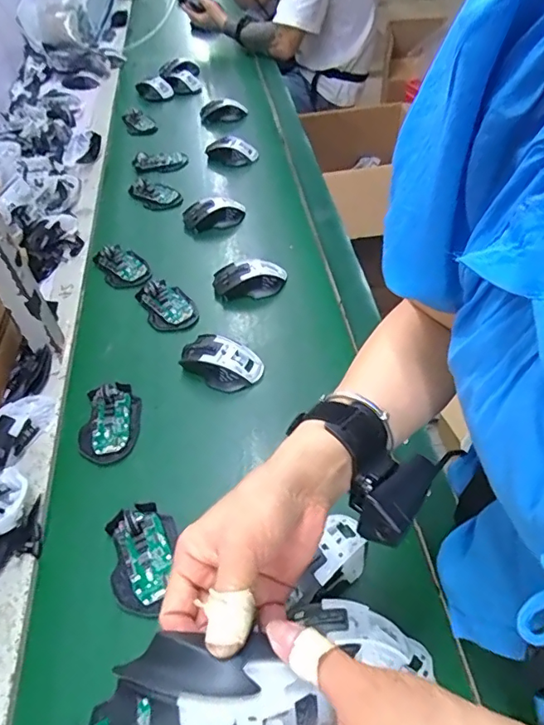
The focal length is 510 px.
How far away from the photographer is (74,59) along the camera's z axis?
1.413 meters

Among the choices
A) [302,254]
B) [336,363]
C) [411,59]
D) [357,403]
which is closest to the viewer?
[357,403]

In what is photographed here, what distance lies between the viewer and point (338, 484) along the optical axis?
33.1cm

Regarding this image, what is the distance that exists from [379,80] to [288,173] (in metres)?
1.868

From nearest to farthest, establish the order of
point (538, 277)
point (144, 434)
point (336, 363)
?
1. point (538, 277)
2. point (144, 434)
3. point (336, 363)

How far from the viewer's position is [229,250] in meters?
0.893

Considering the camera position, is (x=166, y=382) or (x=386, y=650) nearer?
(x=386, y=650)

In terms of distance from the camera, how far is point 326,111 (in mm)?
1602

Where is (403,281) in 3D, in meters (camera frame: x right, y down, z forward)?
(0.080, -0.049, 0.308)

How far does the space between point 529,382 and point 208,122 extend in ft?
3.771

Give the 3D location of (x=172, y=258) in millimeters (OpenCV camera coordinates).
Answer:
(-172, -179, 868)

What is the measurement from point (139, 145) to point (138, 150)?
0.100 ft

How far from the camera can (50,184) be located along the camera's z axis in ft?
3.263

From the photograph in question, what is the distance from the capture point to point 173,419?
654 millimetres

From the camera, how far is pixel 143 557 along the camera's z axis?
520 mm

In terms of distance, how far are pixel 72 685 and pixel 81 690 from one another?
11 millimetres

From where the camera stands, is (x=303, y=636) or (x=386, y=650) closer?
(x=303, y=636)

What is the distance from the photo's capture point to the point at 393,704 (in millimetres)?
223

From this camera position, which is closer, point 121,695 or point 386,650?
point 121,695

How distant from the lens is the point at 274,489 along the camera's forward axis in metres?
0.298

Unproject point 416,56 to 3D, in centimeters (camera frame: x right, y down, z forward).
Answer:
(60.5, -127.8, 211.1)

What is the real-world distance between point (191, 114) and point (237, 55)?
1.104ft

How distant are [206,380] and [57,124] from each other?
0.886 meters
